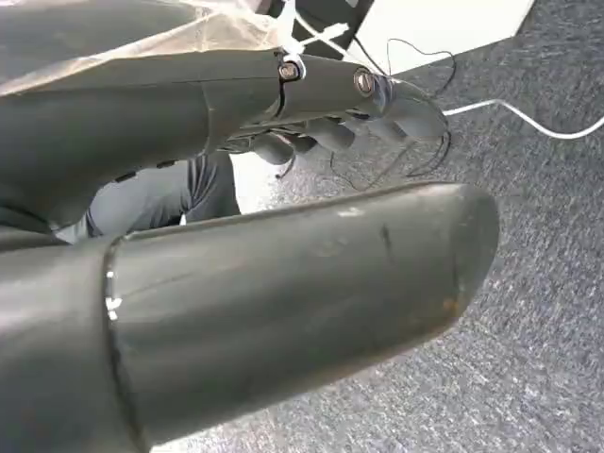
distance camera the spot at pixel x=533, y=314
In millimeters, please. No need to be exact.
Approx. 582 mm.

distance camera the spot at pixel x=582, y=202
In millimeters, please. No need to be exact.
Approx. 589 mm.

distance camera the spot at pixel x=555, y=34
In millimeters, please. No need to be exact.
Approx. 753 mm.

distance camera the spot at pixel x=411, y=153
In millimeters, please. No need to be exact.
Approx. 952 mm.

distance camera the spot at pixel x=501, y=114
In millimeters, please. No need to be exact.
Approx. 783 mm.

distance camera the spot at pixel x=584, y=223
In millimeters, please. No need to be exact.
Approx. 575 mm.

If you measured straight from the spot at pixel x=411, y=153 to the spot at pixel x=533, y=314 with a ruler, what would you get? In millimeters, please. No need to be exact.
Approx. 491 mm.

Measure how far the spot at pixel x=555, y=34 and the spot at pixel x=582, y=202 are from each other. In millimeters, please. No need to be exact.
Approx. 385 mm.

